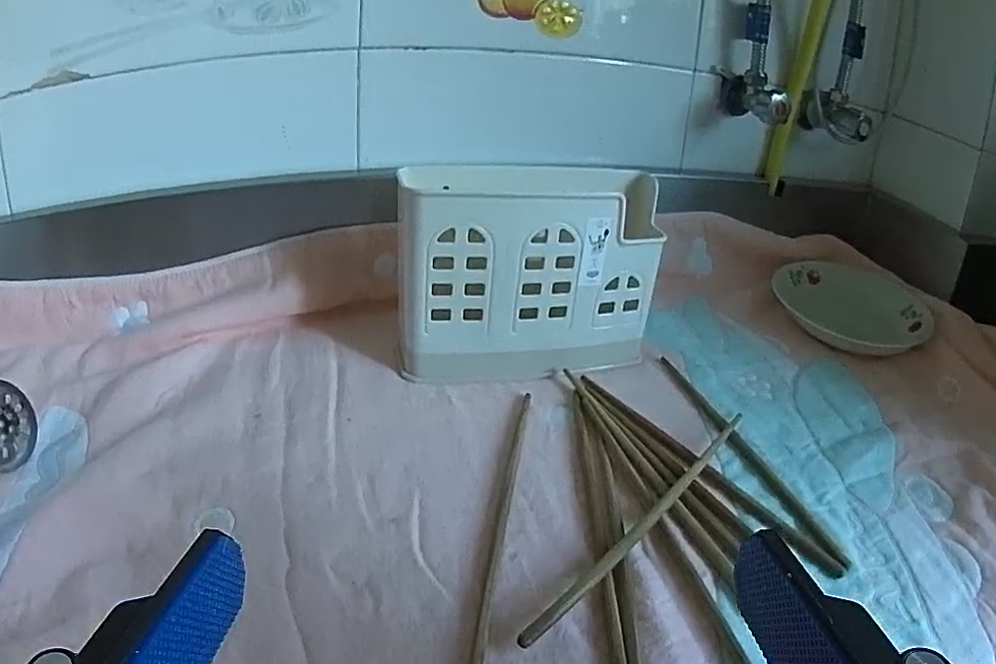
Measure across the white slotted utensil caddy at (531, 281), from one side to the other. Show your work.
Real size ≈ 15.4 cm
Edge pixels: (531, 167), (531, 375)
Size in pixels = 375 - 167 = 208 px
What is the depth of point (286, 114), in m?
0.461
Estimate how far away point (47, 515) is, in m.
0.283
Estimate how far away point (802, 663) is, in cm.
7.9
